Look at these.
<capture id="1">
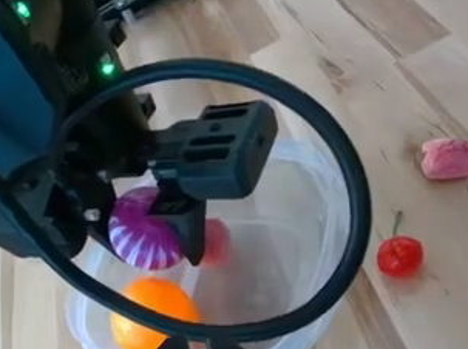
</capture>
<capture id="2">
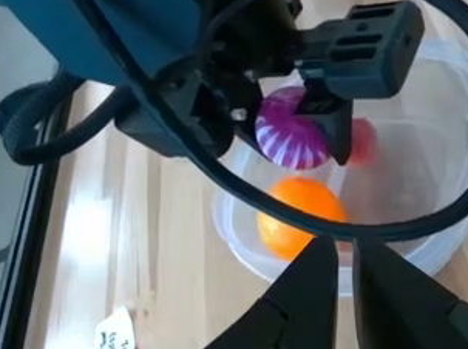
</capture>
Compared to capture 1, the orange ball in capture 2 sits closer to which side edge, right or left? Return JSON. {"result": "right"}
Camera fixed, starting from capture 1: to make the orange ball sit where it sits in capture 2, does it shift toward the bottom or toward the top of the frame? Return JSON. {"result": "toward the top"}
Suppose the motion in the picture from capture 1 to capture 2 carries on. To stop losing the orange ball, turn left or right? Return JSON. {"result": "right"}
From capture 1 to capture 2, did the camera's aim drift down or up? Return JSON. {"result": "down"}
